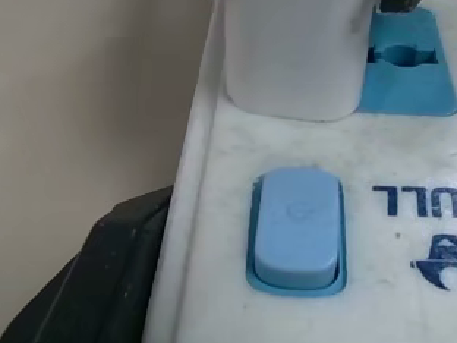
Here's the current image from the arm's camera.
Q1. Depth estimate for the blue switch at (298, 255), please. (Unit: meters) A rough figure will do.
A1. 0.07

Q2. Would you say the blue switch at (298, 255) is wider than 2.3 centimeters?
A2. No.

